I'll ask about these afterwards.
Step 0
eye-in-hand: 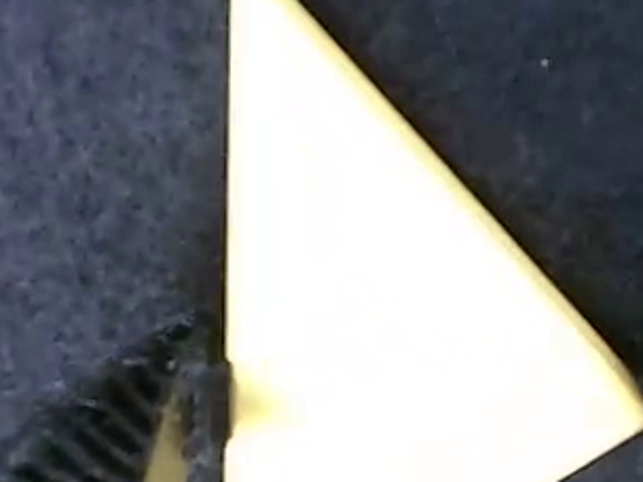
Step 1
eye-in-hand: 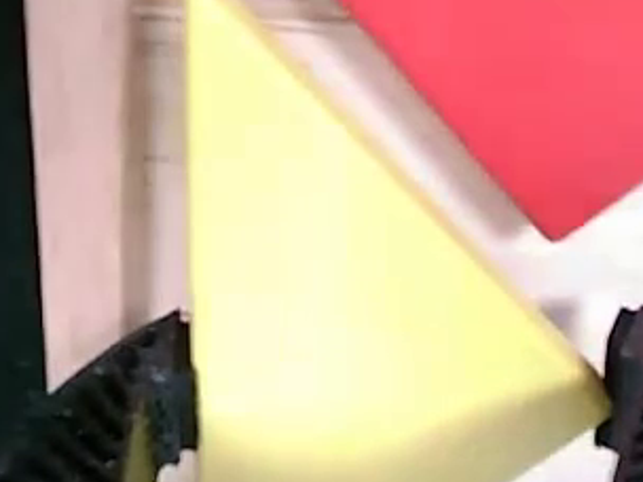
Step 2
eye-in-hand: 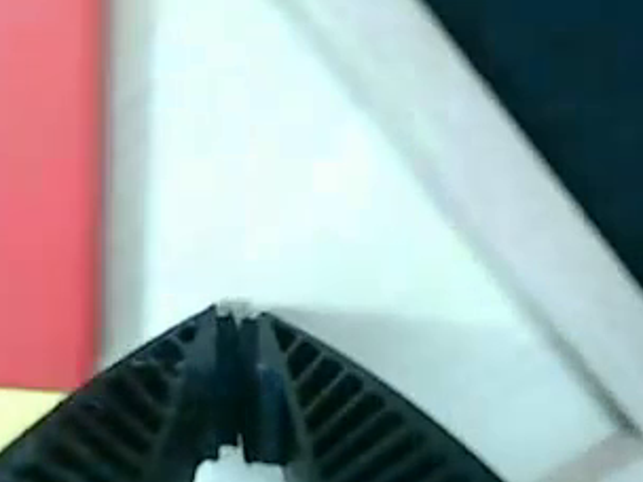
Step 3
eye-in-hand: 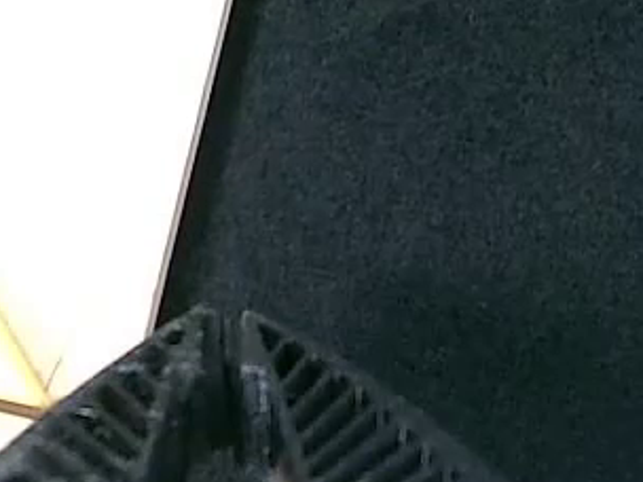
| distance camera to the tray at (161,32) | 171 mm |
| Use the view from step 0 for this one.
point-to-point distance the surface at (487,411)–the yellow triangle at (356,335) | 19 mm |
